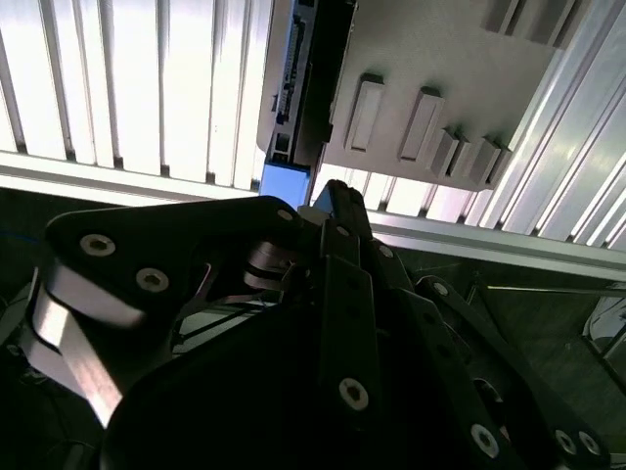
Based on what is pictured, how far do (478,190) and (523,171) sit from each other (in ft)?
0.140

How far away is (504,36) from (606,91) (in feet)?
0.341

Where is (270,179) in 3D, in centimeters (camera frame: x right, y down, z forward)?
(-1.8, -2.4, 17.2)

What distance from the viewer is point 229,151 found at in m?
0.330

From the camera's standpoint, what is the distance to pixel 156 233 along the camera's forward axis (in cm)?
8.4

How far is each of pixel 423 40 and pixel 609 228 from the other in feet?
0.899

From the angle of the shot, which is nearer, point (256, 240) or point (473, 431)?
point (473, 431)

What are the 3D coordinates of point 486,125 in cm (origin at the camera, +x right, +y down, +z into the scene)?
(14.2, -8.7, 31.3)

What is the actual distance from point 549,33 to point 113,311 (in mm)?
310

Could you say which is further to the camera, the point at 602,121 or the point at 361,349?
the point at 602,121

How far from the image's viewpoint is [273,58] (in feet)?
0.932

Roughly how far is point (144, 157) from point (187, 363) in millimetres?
307

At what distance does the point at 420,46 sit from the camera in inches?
10.97

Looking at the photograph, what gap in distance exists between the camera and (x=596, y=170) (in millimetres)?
343

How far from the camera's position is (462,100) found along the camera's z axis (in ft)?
0.987

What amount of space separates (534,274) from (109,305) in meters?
1.530

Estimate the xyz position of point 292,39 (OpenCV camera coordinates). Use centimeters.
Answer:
(-0.7, -7.3, 14.5)

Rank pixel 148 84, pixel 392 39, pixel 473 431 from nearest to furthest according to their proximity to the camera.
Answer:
1. pixel 473 431
2. pixel 392 39
3. pixel 148 84

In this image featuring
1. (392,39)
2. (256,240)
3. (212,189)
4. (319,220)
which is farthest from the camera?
(212,189)

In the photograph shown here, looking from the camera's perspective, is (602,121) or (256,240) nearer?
(256,240)

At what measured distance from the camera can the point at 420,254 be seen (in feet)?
4.560

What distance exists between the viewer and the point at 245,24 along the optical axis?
277 mm

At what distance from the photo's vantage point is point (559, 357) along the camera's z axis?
5.362 feet
